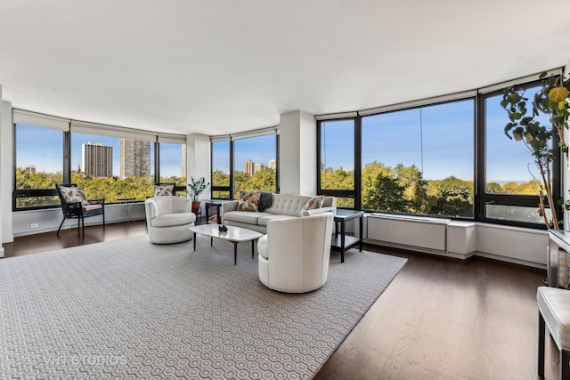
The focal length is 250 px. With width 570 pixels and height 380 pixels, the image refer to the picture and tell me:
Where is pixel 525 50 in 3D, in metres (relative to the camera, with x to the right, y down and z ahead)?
(2.56, -1.48, 2.71)

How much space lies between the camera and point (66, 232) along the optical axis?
17.9 ft

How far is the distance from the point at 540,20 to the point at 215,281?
3.95 m

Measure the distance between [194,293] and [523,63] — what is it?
4537 mm

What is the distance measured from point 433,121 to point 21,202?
318 inches

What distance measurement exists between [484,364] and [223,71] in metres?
3.72

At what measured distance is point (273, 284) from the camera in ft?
8.64

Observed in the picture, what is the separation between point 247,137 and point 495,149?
17.8 ft

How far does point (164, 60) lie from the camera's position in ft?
9.71

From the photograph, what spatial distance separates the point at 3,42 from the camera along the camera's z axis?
2549mm

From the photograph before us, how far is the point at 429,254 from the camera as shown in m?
4.03

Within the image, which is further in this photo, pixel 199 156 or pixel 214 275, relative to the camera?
pixel 199 156

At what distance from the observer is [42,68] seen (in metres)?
3.13

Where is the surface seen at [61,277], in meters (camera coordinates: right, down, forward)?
(-2.60, 1.02, 2.97)

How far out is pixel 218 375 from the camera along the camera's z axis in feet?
4.98

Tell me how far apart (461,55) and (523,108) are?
102 centimetres

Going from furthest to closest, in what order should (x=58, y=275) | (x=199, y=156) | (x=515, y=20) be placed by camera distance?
(x=199, y=156) → (x=58, y=275) → (x=515, y=20)

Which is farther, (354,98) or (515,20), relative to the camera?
(354,98)

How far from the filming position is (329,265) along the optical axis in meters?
3.47

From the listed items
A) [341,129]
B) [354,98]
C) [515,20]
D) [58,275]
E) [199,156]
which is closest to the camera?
[515,20]

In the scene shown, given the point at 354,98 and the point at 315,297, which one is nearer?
the point at 315,297

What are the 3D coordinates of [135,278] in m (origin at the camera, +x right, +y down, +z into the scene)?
(-1.74, 1.03, 2.97)

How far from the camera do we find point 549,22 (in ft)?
7.33
